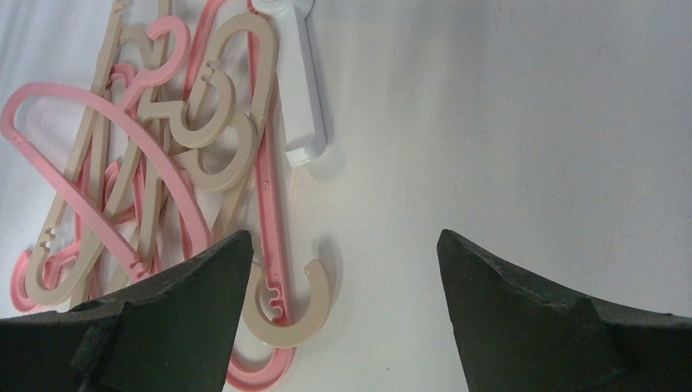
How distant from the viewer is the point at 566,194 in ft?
0.76

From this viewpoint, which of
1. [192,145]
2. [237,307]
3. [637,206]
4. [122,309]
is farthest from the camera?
[192,145]

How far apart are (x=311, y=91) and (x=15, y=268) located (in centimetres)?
41.8

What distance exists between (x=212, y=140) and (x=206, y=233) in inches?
3.47

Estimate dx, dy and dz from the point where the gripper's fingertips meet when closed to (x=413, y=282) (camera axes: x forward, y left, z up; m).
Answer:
(0.104, -0.048, -0.046)

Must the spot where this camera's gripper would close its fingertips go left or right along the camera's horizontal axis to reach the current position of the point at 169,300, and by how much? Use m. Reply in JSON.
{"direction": "left", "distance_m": 0.039}

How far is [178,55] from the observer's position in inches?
14.30

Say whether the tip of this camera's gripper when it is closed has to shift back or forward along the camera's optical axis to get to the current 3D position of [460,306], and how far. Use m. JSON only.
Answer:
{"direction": "back", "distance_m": 0.030}

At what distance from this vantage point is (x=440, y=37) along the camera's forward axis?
0.943 ft

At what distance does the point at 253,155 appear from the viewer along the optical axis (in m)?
0.30

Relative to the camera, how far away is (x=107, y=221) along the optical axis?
0.34 metres

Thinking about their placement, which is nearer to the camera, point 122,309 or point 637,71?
point 122,309

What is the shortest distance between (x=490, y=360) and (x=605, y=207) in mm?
182

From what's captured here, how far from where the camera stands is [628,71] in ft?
0.77

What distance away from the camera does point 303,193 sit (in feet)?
0.98

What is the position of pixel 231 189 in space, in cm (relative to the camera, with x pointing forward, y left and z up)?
(30.9, 10.3, 0.5)

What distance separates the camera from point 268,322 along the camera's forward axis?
0.27 meters

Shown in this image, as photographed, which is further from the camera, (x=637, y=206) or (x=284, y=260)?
(x=284, y=260)

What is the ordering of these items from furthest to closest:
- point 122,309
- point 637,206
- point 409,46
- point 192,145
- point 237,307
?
point 192,145, point 409,46, point 637,206, point 237,307, point 122,309

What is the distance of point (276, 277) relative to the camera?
0.29 metres

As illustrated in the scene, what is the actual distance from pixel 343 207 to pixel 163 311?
0.694 ft

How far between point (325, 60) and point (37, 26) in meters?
0.51

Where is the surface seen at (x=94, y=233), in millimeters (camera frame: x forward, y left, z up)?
(335, 245, -36)

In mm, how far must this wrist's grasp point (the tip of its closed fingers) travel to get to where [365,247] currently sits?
125

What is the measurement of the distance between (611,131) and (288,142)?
0.769 feet

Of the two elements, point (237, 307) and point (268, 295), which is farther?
point (268, 295)

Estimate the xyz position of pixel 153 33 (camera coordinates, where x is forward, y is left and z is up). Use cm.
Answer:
(39.3, 22.1, 18.4)
